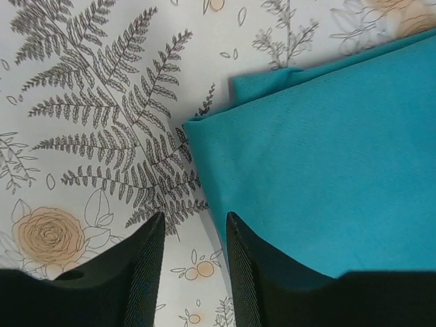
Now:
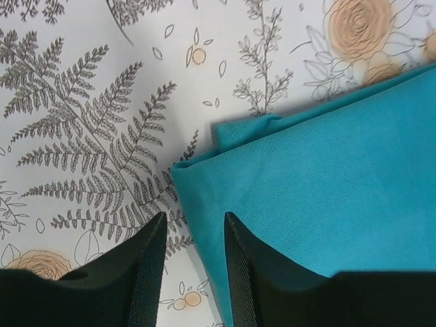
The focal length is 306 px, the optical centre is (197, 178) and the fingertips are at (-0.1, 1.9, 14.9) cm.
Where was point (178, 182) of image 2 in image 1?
[192, 140]
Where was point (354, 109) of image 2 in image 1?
[386, 61]
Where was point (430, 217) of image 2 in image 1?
out of view
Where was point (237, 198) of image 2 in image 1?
[254, 156]
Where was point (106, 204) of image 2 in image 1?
[117, 161]
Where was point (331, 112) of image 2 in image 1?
[358, 64]
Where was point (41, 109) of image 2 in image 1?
[53, 57]
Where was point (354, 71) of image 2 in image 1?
[387, 22]
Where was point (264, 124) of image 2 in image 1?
[284, 77]
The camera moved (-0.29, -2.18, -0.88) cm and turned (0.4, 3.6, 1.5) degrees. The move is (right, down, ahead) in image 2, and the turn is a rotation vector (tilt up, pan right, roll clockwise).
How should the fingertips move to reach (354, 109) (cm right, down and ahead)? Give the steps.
In image 1: (386, 61)
Lens distortion: small
Without the rotation = (386, 61) rotated by (-0.4, -3.6, -1.5) degrees = (357, 63)
Disparity in y = 63 − 109 = -46 px
Pixels from centre = 63 − 178 = -115 px
Depth = (focal length × move down − pixels from centre × move ahead) / disparity = (306 × (-2.18) − (-115) × (-0.88)) / (-46) = (-667.08 − 101.2) / (-46) = -768.28 / (-46) = 16.7 cm
Right of the camera ≈ 8.7 cm
Down from the camera ≈ -3.9 cm
Offset = (right, down, depth) − fingertips = (8.7, -3.9, 16.7) − (-0.1, 1.9, 14.9) = (8.8, -5.8, 1.8) cm
Would closing now pinch that exact spot? no
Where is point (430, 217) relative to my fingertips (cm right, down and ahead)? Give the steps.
In image 1: out of view, so can't triangulate
Depth ≈ 19.9 cm
Right of the camera ≈ 15.4 cm
Down from the camera ≈ 2.6 cm
Offset = (right, down, depth) − fingertips = (15.4, 2.6, 19.9) − (-0.1, 1.9, 14.9) = (15.5, 0.7, 5.0) cm
Would closing now pinch that exact spot? no
